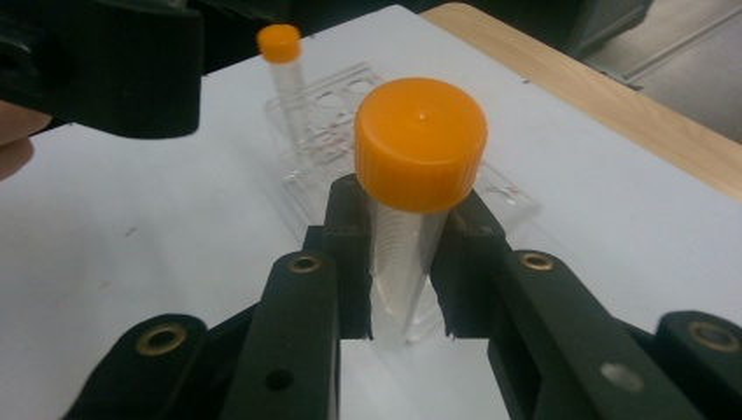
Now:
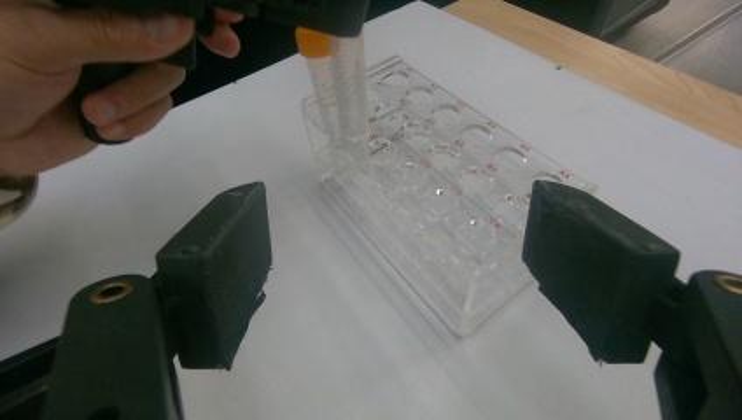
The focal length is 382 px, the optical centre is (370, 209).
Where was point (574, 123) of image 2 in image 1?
[536, 137]
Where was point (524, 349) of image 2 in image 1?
[468, 355]
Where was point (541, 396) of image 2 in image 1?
[481, 401]
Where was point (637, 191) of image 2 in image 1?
[588, 207]
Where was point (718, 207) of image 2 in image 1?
[659, 225]
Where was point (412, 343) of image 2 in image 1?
[361, 347]
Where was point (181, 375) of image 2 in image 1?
hidden
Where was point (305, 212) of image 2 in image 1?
[267, 212]
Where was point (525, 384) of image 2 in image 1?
[467, 389]
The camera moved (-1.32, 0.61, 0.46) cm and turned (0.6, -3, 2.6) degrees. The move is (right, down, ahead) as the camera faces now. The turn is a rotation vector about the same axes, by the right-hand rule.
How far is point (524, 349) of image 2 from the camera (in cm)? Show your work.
Match in image 1: (468, 355)
Lens distortion: small
Corrected for the turn = (468, 355) rotated by (-0.6, 3, -2.6) degrees = (497, 357)
Shift in x = 497 - 524 = -27 px
Pixels from centre = 497 - 370 = 127 px
Depth = (focal length * move right - pixels from centre * move ahead) / shift = (382 * (-1.32) - 127 * 0.46) / (-27) = (-504.24 - 58.42) / (-27) = -562.66 / (-27) = 20.8 cm
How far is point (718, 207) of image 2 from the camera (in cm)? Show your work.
Match in image 1: (659, 225)
Lens distortion: small
Corrected for the turn = (659, 225) rotated by (-0.6, 3, -2.6) degrees = (692, 216)
Shift in x = 692 - 718 = -26 px
Pixels from centre = 692 - 370 = 322 px
Depth = (focal length * move right - pixels from centre * move ahead) / shift = (382 * (-1.32) - 322 * 0.46) / (-26) = (-504.24 - 148.12) / (-26) = -652.36 / (-26) = 25.1 cm
